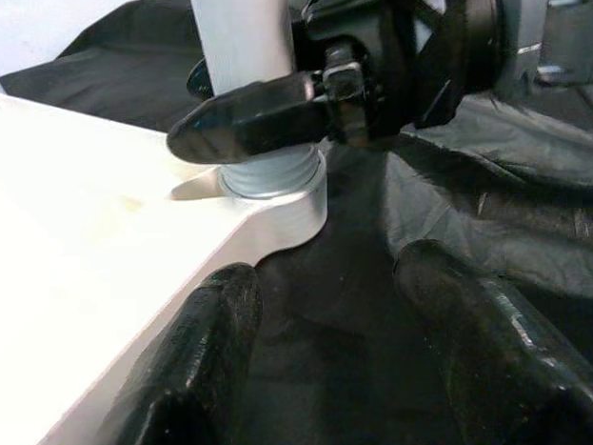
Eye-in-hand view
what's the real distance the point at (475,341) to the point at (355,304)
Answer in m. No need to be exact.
I'd say 0.11 meters.
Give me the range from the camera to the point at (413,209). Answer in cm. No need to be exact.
Roughly 21 centimeters.
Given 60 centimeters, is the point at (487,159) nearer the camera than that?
yep
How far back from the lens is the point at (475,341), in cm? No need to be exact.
Around 7 centimeters.
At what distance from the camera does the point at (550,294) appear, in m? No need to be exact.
I'd estimate 0.16 meters.
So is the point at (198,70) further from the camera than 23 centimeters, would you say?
nope
